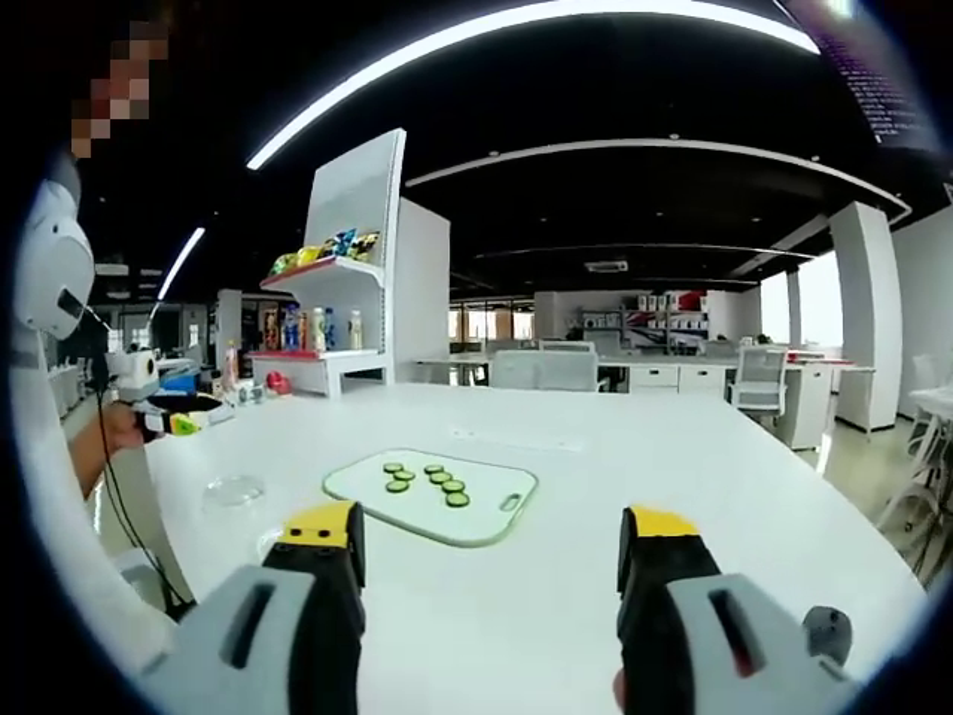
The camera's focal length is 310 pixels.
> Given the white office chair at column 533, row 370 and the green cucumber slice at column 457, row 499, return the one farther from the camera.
The white office chair.
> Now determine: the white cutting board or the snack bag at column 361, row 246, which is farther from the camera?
The snack bag.
